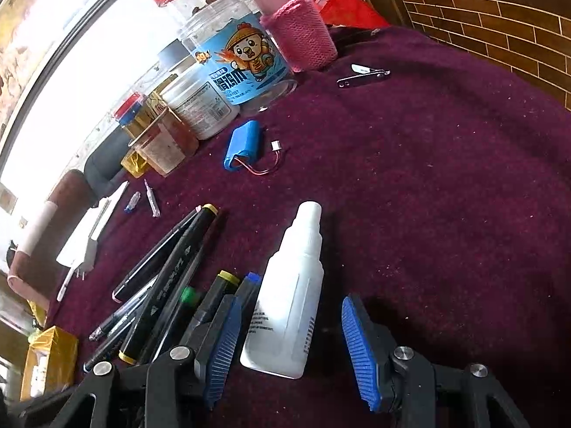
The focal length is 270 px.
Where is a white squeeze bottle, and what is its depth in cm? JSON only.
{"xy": [291, 289], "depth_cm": 12.2}
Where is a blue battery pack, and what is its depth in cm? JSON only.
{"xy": [243, 143], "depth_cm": 26.3}
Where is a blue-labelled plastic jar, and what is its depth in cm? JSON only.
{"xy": [239, 62], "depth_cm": 27.5}
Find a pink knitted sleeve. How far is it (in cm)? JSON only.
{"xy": [300, 34], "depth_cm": 28.3}
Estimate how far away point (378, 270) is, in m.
0.133
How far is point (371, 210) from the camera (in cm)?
15.6
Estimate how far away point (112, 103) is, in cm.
129.8
